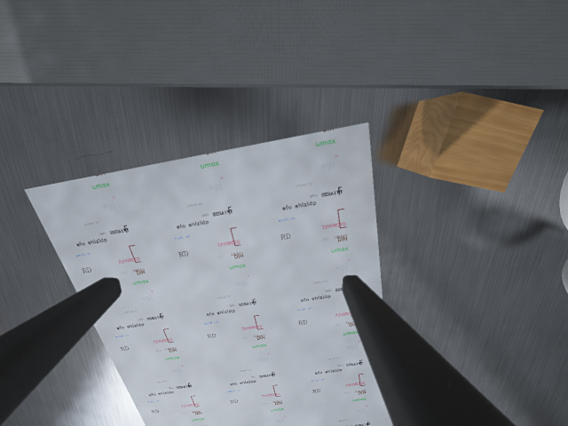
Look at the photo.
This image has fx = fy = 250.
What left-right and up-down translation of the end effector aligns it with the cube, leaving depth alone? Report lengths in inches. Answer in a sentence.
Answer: Jog 4.0 inches to the right and 2.1 inches up.
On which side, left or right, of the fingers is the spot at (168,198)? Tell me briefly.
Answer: Left, as far as I can tell.
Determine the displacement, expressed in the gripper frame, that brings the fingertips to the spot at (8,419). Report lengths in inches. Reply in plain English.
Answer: 8.5 inches to the left, 7.1 inches down and 2.9 inches forward, relative to the hand.
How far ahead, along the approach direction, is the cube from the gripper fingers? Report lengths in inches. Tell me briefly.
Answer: 1.0 inches more.
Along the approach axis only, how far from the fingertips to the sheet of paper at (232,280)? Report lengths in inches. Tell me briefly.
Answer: About 2.6 inches.
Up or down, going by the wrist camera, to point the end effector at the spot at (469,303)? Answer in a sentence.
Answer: It's down.
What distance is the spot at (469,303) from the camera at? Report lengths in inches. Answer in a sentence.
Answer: It's 7.0 inches away.
